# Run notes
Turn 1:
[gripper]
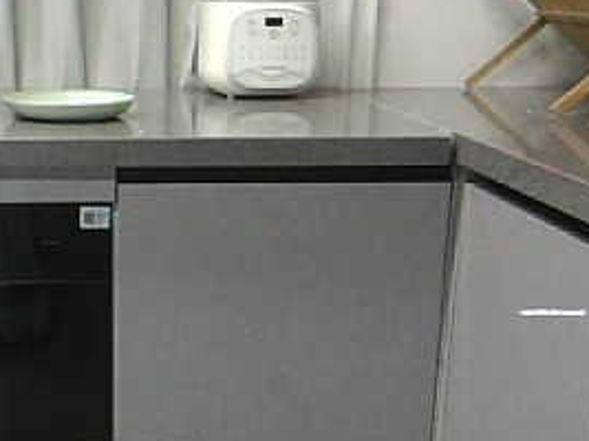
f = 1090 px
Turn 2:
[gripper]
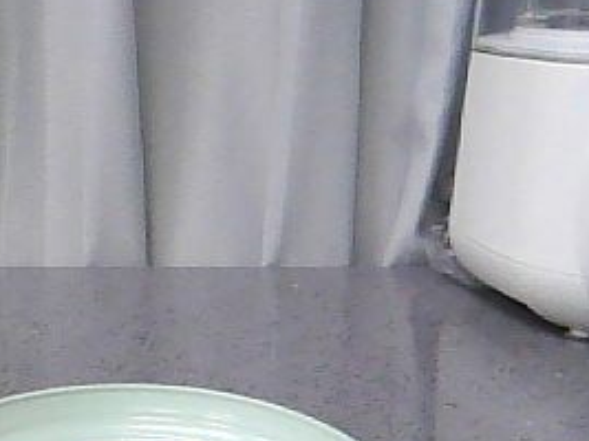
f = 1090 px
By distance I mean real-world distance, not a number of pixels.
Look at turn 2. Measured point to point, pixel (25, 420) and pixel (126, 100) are 0.35 m apart.
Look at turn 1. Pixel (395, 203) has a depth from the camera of 1.51 m.
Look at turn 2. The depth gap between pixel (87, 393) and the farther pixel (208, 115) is 0.32 m.
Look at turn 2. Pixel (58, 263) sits 0.80 m from the camera.
